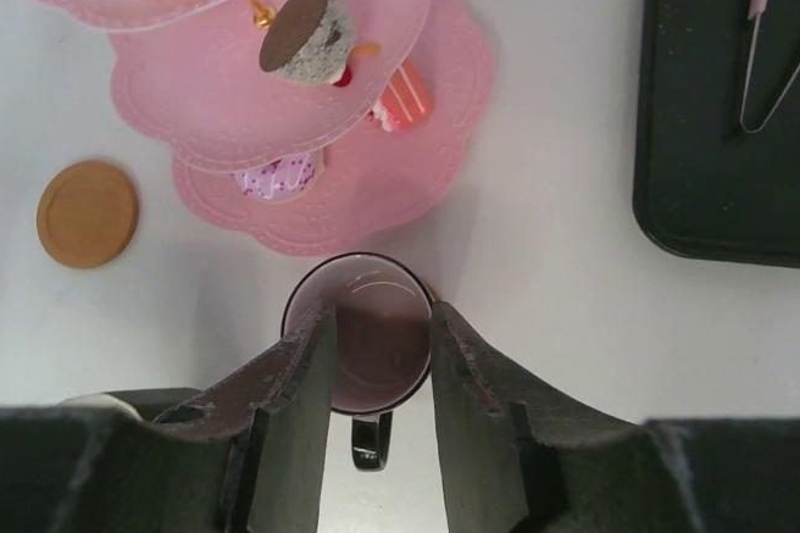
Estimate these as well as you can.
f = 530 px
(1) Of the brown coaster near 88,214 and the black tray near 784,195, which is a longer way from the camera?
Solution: The brown coaster.
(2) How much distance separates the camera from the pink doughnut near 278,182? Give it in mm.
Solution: Approx. 372 millimetres.
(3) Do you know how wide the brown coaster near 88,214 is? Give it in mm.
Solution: Approx. 90 millimetres.
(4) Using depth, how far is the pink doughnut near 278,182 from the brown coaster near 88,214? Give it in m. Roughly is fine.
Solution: Approx. 0.18 metres.
